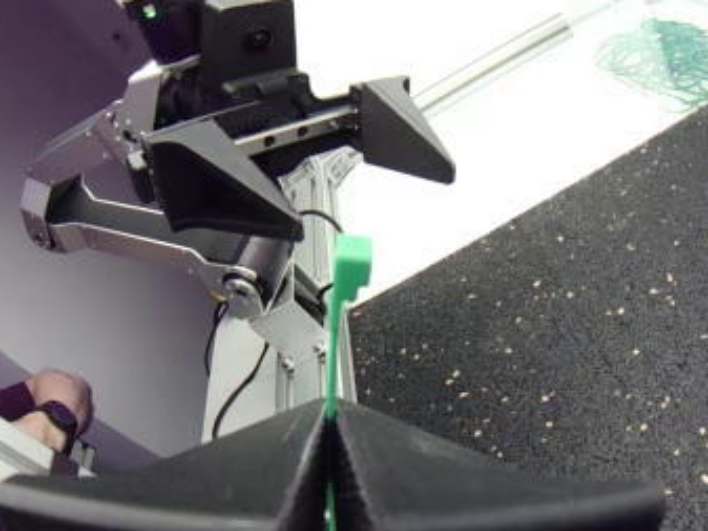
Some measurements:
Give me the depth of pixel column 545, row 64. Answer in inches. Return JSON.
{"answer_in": 26.0}

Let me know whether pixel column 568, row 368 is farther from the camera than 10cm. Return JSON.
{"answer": true}

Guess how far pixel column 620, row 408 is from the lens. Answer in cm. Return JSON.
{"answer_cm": 28.0}

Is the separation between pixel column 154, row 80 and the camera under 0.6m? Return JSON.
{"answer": true}

